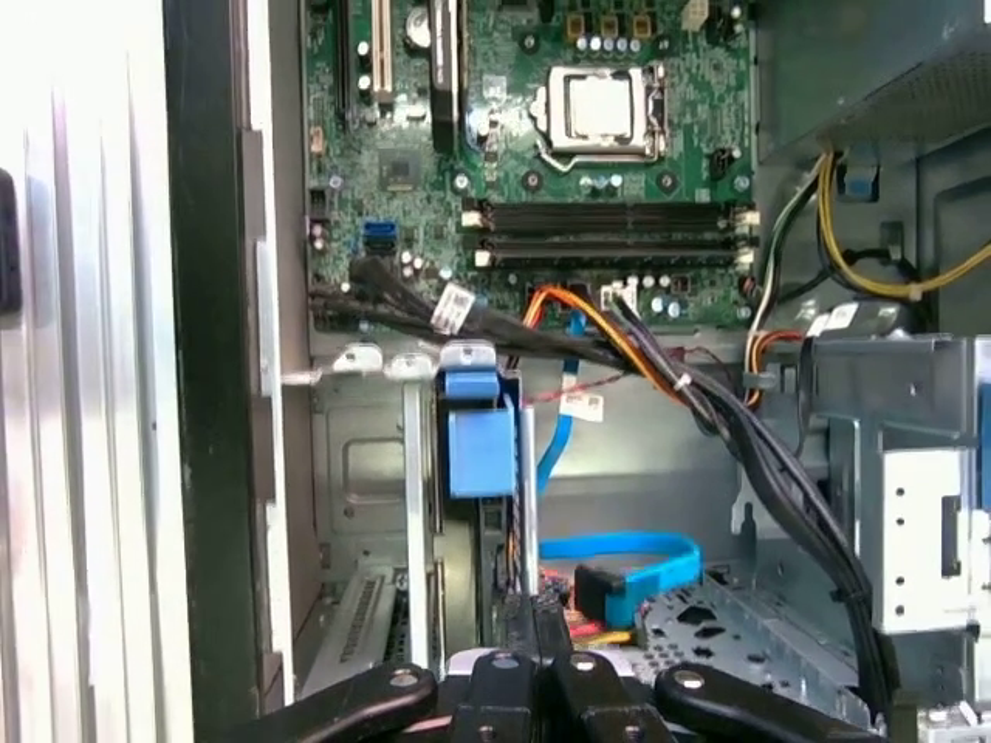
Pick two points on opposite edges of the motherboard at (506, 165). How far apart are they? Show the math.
Physical size: about 24.3 cm
Endpoints: (308, 165), (751, 165)
Size in pixels = 751 - 308 = 443 px
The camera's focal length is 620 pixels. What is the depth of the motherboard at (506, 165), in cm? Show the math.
Depth = focal length * physical size / size in pixels = 620 * 24.3 / 443 = 34.0 cm
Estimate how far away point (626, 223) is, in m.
0.329
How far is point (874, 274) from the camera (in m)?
0.358
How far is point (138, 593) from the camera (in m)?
0.342
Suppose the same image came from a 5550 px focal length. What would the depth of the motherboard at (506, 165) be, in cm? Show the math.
Depth = focal length * physical size / size in pixels = 5550 * 24.3 / 443 = 304.4 cm
